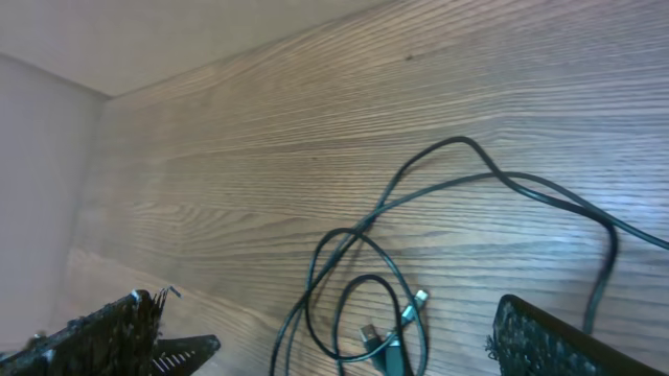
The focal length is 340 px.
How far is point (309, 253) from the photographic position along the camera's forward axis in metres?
0.384

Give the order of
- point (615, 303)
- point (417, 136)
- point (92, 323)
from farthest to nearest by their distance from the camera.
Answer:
point (417, 136), point (615, 303), point (92, 323)

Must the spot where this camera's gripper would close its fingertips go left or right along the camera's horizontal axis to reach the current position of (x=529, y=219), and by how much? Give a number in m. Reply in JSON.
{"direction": "right", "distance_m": 0.155}

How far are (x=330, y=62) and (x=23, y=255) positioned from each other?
0.839 m

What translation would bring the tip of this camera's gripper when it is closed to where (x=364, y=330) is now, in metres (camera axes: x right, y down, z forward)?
(0.032, 0.105, 0.232)

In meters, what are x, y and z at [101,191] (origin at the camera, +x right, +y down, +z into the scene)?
(-0.531, 0.013, 0.779)

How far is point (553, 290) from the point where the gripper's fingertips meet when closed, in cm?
22.5

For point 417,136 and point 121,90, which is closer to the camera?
point 417,136

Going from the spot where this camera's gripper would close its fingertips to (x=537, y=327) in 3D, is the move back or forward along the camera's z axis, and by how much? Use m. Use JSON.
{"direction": "back", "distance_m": 0.019}

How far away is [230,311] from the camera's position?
0.443m

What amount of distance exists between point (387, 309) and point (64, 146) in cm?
90.0

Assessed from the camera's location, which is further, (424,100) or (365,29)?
(365,29)

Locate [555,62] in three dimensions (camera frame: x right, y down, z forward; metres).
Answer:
(0.182, -0.101, 0.273)

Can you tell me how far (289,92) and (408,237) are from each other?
0.846 feet

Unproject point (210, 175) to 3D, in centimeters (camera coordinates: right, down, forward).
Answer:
(-18.9, -1.6, 52.9)

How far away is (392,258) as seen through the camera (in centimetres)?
32.4

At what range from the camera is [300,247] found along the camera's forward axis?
394 millimetres

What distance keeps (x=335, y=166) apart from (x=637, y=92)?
26.4 centimetres

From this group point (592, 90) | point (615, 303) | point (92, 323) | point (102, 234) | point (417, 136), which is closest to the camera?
point (92, 323)

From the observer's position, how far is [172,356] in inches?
10.33

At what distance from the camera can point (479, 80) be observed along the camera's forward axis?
1.008 feet

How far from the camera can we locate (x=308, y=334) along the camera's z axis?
0.364 m

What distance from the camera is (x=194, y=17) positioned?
0.472 m

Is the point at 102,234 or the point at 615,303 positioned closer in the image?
the point at 615,303

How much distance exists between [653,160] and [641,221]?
0.043m

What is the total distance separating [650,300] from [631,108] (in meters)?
0.131

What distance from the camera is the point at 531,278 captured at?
255 millimetres
